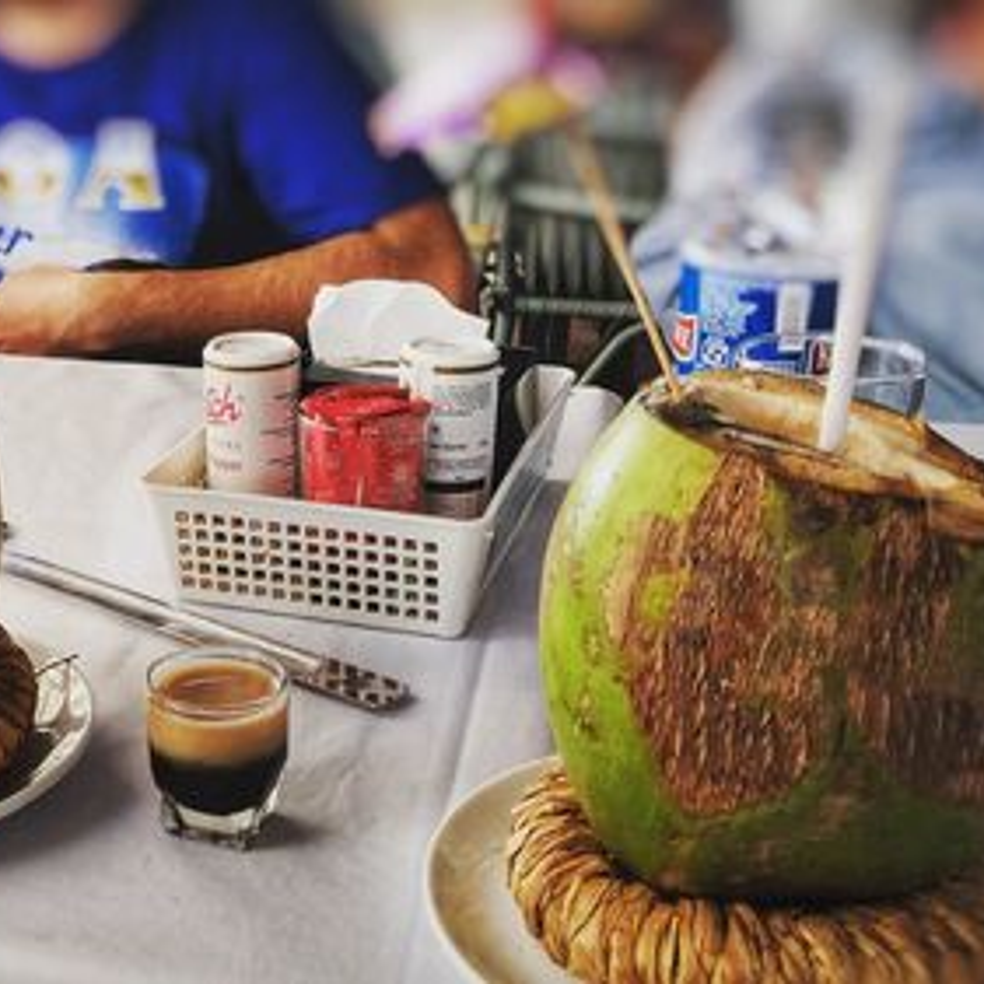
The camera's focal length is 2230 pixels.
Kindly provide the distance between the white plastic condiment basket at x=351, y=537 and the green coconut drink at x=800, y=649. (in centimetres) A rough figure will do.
About 35 centimetres apart.
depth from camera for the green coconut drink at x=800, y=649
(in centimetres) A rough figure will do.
74 centimetres or so.
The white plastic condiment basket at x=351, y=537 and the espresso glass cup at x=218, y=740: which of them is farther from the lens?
It would be the white plastic condiment basket.
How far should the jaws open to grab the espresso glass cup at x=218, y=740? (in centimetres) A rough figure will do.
Probably around 6 centimetres.
